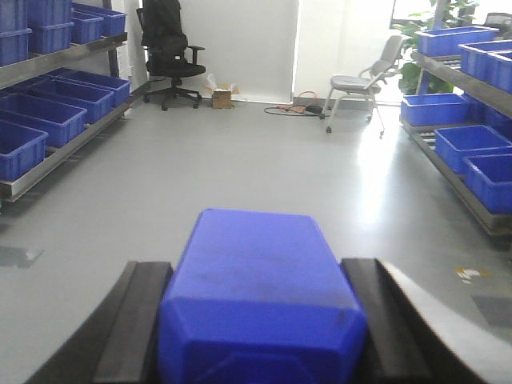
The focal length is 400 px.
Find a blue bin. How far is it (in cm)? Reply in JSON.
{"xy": [260, 307], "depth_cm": 7.8}
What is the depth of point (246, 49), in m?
4.270
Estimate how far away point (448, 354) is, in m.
0.070
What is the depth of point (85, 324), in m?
0.081
